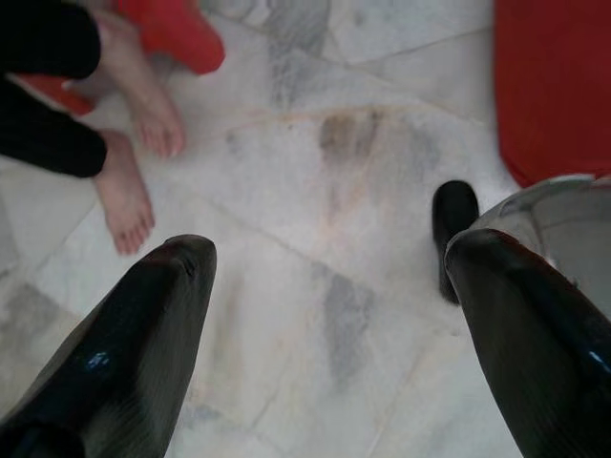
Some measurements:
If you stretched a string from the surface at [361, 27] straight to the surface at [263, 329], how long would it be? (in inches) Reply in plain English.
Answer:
Straight-line distance, the surface at [361, 27] to the surface at [263, 329]: 20.8 inches.
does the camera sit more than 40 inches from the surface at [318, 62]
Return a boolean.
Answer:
false
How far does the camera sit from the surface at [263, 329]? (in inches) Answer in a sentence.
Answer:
The surface at [263, 329] lies at roughly 25.7 inches from the camera.
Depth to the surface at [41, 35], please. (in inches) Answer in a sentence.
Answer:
The surface at [41, 35] lies at roughly 16.7 inches from the camera.
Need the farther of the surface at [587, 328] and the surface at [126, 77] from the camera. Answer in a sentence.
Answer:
Of the surface at [587, 328] and the surface at [126, 77], the one farther from the camera is the surface at [126, 77].
